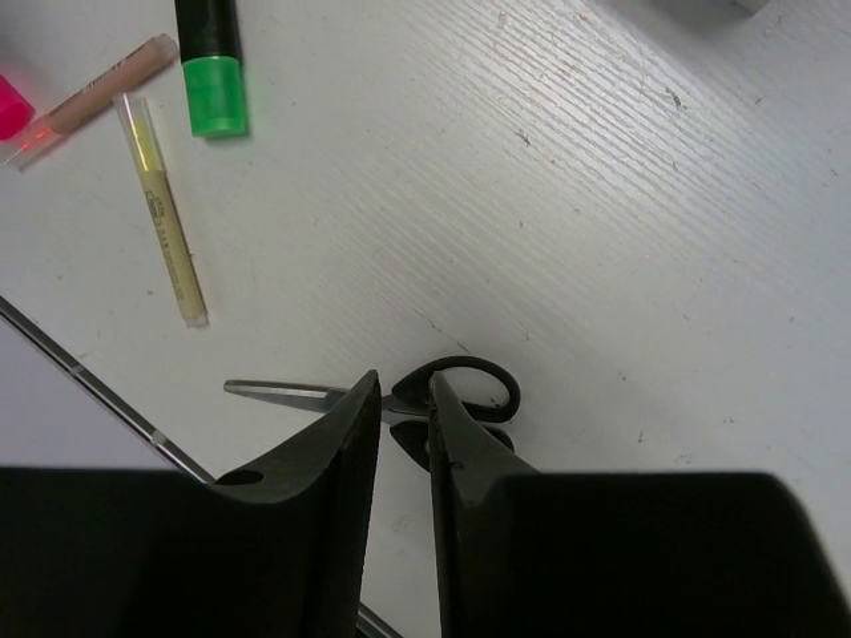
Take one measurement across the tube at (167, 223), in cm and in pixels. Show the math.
Physical span: about 11.8 cm
Edges: (128, 98), (200, 326)
Apparent span = sqrt((200 - 128)^2 + (326 - 98)^2) = 239 px
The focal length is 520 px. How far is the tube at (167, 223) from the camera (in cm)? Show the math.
Distance = focal length * physical span / apparent span = 520 * 11.8 / 239 = 25.7 cm
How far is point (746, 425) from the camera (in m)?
0.229
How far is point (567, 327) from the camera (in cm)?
23.8
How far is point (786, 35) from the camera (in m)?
0.197
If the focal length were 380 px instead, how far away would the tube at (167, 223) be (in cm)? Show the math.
Distance = focal length * physical span / apparent span = 380 * 11.8 / 239 = 18.8 cm
